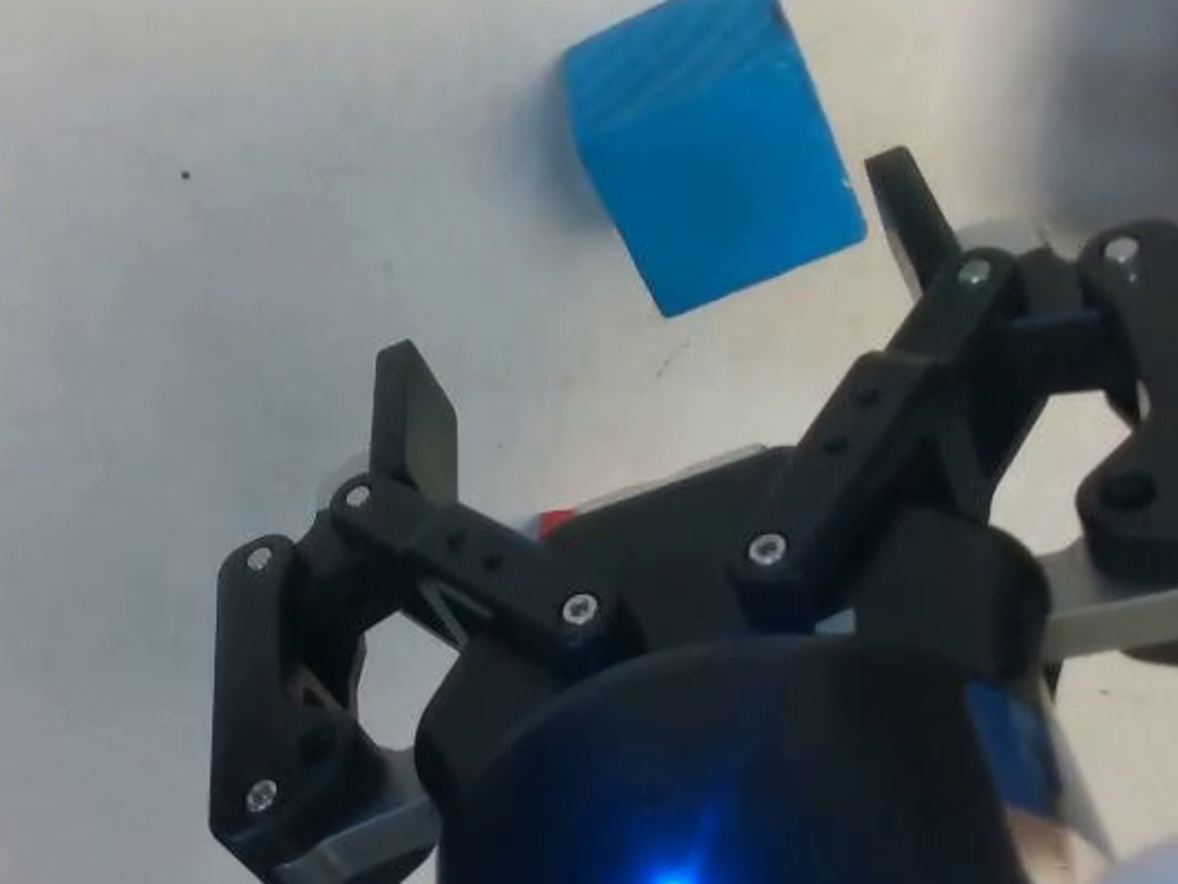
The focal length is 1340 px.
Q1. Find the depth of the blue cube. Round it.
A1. Roughly 28 centimetres.

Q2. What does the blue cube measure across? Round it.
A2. Something like 5 centimetres.

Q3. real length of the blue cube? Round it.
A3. My estimate is 7 centimetres.

